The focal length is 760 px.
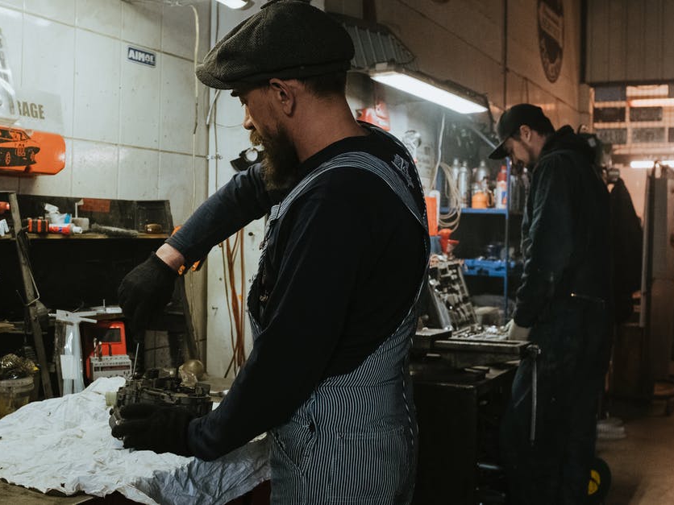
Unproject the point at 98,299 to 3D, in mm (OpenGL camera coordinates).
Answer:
(-1009, -198, -3193)

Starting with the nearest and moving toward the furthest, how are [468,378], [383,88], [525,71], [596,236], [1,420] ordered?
[1,420]
[468,378]
[596,236]
[383,88]
[525,71]

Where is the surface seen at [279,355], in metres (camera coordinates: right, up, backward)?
(-0.10, -0.17, -1.27)

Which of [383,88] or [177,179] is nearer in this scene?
[177,179]

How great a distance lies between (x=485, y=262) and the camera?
5.31m

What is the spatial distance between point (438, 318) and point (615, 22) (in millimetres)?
5846

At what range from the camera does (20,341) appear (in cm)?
280

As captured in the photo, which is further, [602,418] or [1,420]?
[602,418]

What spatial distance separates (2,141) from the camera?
2.63 meters

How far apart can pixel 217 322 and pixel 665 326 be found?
4.69 m

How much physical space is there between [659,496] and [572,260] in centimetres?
192

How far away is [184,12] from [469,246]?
9.62 feet

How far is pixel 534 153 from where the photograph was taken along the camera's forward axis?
3926 mm

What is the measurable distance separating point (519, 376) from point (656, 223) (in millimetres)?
4064

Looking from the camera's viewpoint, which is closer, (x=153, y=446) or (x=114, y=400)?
(x=153, y=446)

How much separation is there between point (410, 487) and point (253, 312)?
491 mm

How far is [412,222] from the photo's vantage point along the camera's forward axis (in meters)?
1.43

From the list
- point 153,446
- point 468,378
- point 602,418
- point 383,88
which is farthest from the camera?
point 602,418

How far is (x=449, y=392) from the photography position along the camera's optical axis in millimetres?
2873

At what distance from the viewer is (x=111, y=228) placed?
9.76 ft

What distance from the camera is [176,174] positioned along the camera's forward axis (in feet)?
12.0

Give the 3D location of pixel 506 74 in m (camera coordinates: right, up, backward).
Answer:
(1.47, 1.54, -6.65)

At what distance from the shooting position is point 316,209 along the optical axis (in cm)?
130
